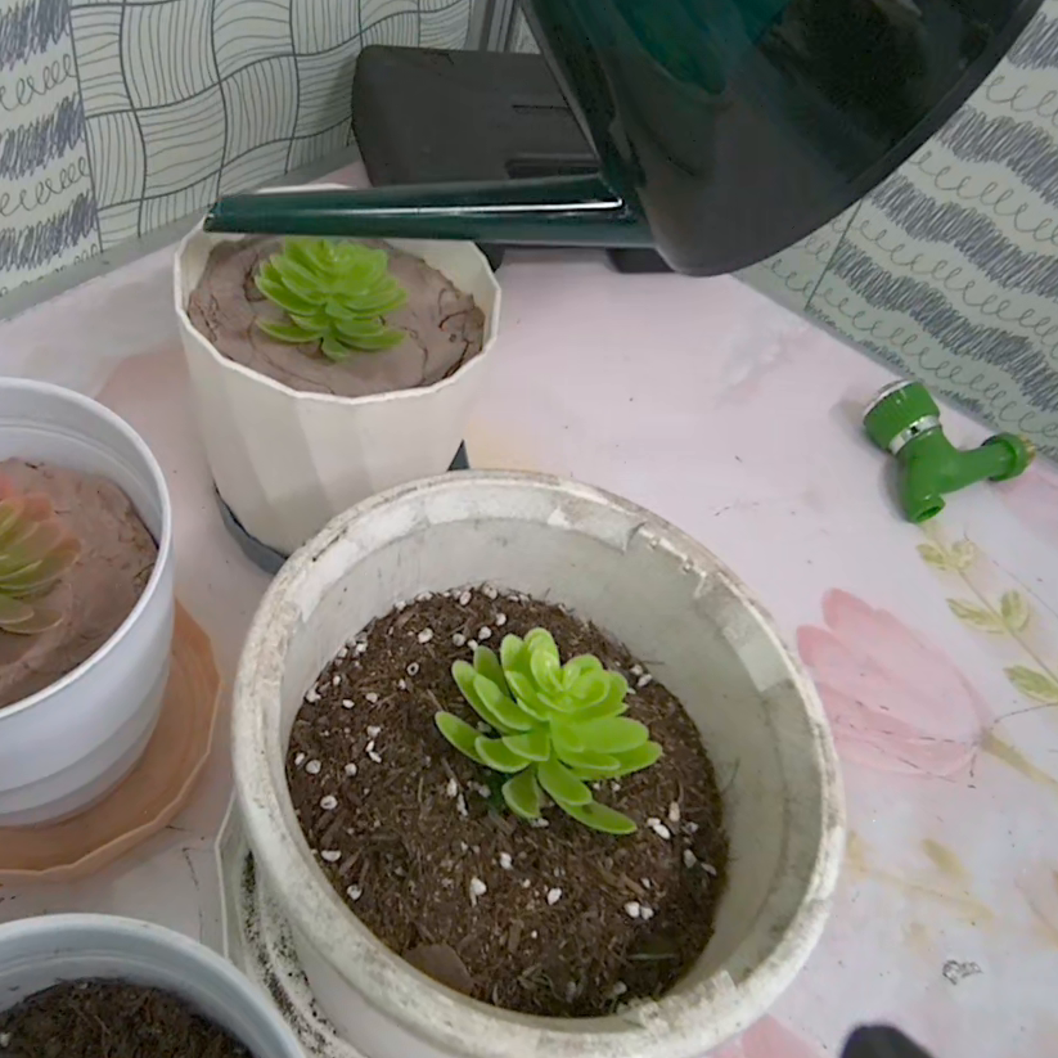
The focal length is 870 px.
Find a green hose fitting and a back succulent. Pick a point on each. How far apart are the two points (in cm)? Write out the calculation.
Green hose fitting: at (936, 459), depth ≈ 51.9 cm
Back succulent: at (331, 293), depth ≈ 35.3 cm
Offset across the image ≈ 34.8 cm
Depth offset = 51.9 − 35.3 = 16.6 cm
Straight-line distance = √(offset across the image² + depth offset²) = √(34.8² + 16.6²) = 38.6 cm
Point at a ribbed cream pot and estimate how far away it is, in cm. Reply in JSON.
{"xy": [331, 440], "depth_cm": 33.1}
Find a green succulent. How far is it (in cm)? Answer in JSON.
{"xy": [548, 726], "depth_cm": 25.2}
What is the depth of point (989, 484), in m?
0.549
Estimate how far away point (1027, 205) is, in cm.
57.1
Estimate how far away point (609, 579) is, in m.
0.293
